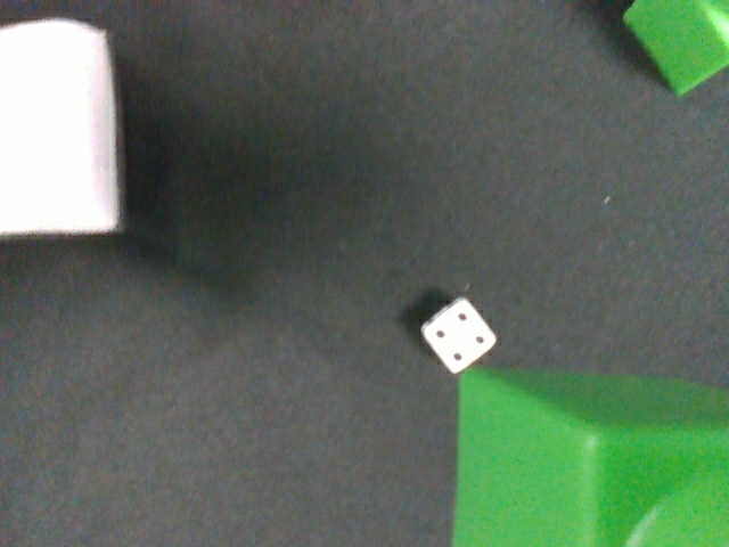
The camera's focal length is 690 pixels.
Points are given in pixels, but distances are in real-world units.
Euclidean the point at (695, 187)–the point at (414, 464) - 12.4 cm
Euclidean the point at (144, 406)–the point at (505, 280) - 12.2 cm
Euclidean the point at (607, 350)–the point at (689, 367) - 2.6 cm
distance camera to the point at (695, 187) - 21.9 cm
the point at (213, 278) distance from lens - 22.3 cm
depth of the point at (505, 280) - 22.0 cm
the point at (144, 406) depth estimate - 22.3 cm
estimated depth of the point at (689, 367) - 21.9 cm
